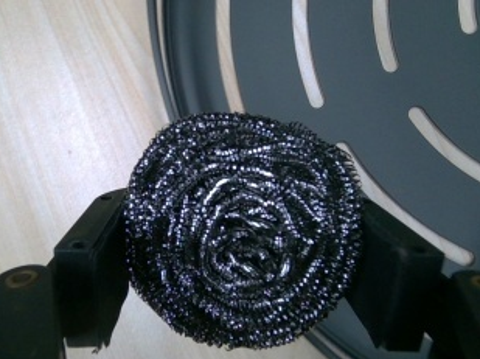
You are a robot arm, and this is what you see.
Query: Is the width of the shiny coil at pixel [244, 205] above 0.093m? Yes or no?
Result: No
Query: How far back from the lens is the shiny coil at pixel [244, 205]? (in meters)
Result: Roughly 0.070m
